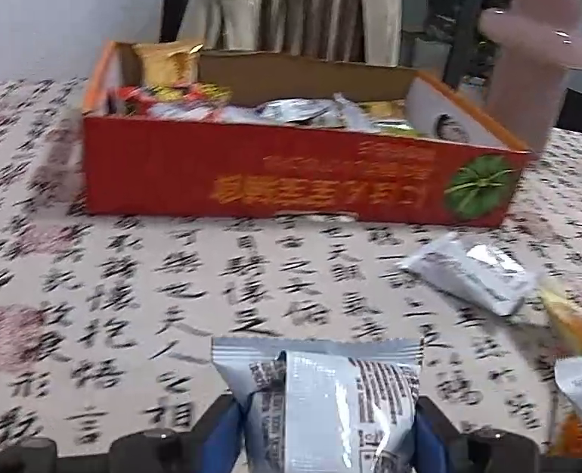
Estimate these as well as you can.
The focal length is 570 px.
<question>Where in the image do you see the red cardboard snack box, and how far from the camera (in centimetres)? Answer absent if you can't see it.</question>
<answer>(291, 181), 36.9 centimeters</answer>
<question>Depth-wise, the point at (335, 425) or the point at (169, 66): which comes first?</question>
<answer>I'd say the point at (335, 425).</answer>
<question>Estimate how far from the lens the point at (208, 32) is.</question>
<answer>Around 119.2 centimeters.</answer>
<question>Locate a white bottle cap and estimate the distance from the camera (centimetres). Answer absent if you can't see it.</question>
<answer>absent</answer>
